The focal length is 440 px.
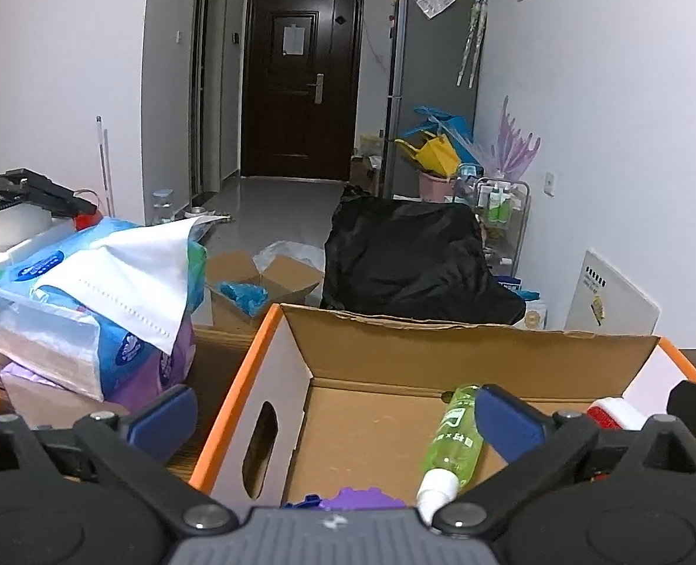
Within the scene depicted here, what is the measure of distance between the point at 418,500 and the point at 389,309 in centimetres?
111.7

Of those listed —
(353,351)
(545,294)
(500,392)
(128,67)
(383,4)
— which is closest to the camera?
(500,392)

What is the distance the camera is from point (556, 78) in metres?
1.494

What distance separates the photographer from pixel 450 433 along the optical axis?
263mm

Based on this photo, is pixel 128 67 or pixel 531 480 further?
pixel 128 67

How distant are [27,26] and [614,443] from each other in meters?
3.154

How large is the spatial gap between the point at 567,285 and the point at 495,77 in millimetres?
1441

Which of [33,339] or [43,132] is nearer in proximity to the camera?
[33,339]

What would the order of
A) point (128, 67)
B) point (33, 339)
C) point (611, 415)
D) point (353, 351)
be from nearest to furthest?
1. point (33, 339)
2. point (611, 415)
3. point (353, 351)
4. point (128, 67)

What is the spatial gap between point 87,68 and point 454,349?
2.660 metres

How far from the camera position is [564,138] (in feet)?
4.785

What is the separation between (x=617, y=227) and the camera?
3.693 feet

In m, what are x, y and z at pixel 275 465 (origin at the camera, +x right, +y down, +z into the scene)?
(-0.042, 0.107, 0.239)

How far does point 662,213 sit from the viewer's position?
0.907m

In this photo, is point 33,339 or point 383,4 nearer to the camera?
point 33,339

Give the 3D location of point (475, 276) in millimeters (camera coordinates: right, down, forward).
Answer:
(390, -17, 1309)

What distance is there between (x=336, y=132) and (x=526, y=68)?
2.801 metres

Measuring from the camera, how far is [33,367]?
0.692ft

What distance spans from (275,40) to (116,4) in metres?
2.307

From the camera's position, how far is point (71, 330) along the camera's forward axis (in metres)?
0.198

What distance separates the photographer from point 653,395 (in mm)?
297

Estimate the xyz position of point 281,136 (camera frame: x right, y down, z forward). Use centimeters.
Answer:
(-68.4, -152.0, 435.6)

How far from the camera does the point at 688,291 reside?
0.801 meters
